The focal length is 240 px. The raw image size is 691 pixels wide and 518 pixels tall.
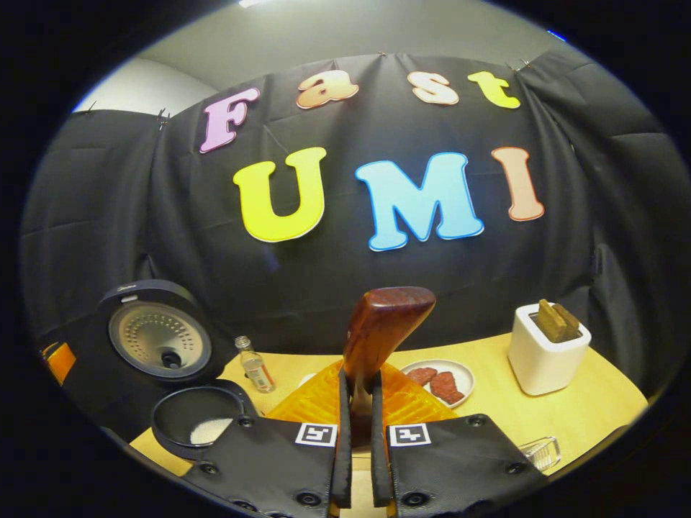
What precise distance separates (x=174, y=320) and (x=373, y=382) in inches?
12.75

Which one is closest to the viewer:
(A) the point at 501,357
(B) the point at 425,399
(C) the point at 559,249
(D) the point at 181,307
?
(B) the point at 425,399

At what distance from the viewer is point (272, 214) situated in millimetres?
701

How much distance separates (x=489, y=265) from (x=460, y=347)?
31.2 centimetres

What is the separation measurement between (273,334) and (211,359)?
18.23 inches

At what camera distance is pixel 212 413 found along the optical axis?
26.0 cm

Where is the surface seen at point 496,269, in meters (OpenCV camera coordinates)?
(0.494, 0.036, 0.643)

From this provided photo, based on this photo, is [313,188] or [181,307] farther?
[313,188]

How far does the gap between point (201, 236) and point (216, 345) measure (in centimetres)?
60.2

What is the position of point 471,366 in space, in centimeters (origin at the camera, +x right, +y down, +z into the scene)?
(32.4, 31.9, 47.7)

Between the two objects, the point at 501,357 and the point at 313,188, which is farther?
the point at 313,188

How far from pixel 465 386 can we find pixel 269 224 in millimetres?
751

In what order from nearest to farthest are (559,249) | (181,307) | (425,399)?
(425,399), (181,307), (559,249)

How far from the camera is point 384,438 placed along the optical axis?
0.058 meters

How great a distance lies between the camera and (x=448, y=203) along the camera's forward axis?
2.119 feet

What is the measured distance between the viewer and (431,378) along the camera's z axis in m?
0.456

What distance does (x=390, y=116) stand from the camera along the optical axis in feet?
2.131

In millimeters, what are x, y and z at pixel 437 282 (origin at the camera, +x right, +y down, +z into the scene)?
(283, 82, 672)

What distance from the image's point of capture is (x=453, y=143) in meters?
0.632

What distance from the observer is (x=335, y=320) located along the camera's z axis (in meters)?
0.724

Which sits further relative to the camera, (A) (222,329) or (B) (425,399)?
(A) (222,329)

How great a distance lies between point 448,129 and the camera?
630 mm

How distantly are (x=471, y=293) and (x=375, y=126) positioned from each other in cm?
70.8
